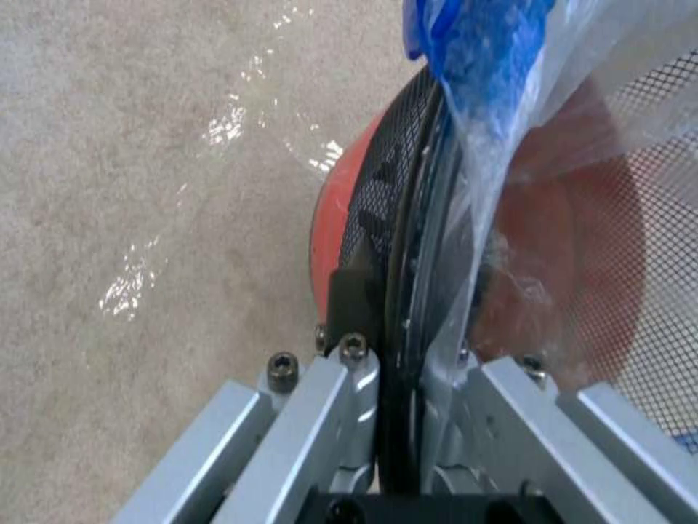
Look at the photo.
1. What's the camera depth reading for point <263, 327>?
Approximately 41.5 cm.
2. Depth to point <592, 410>, please.
Point <592, 410> sits about 7.6 cm away.
3. How far is point <206, 226> away from point <241, 256>?
It comes to 4.9 cm.
4. What distance is there between point <592, 410> and point <97, 166>?
Somewhere around 50.2 cm.
